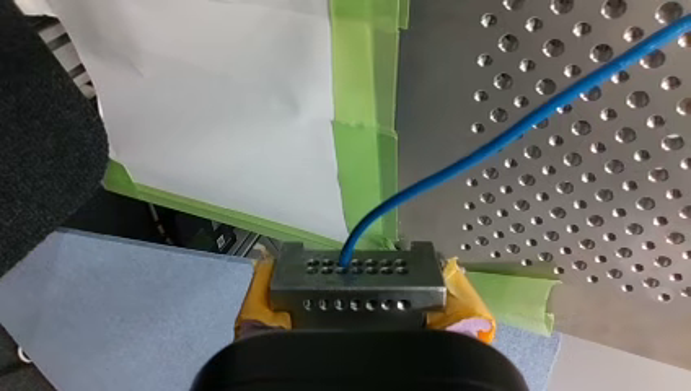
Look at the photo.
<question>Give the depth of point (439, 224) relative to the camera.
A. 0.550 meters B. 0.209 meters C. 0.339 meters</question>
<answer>C. 0.339 meters</answer>
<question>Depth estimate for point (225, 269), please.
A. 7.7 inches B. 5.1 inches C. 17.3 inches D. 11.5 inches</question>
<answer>C. 17.3 inches</answer>
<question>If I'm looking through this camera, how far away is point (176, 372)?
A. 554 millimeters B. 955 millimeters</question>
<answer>A. 554 millimeters</answer>
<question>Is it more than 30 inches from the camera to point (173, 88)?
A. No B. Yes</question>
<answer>A. No</answer>
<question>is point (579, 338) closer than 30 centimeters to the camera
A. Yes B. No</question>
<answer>B. No</answer>
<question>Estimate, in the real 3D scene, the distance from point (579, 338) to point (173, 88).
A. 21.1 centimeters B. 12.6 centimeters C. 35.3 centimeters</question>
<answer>C. 35.3 centimeters</answer>
